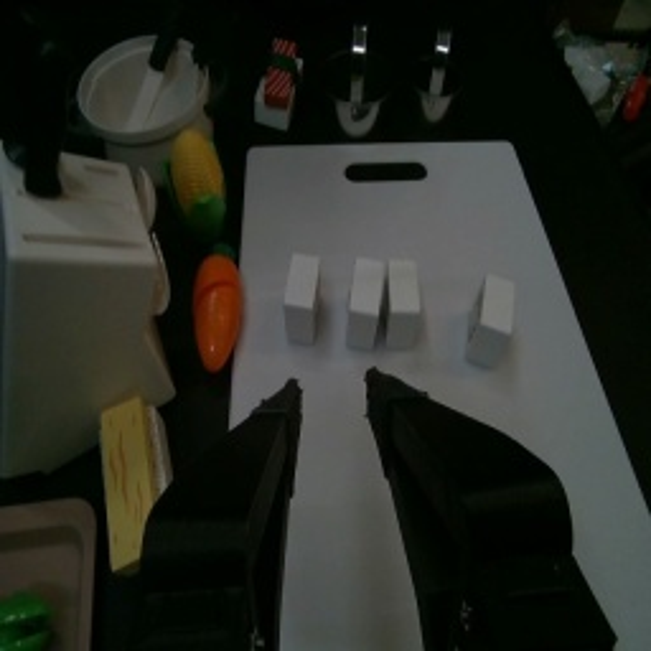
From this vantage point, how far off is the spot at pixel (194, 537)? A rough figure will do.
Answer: 7 centimeters
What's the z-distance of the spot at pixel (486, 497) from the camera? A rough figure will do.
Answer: 7 centimeters
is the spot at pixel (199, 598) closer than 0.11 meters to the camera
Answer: yes
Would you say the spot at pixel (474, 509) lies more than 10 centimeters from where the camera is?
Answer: no
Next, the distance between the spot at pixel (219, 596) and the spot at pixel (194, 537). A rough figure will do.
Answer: 1 centimeter
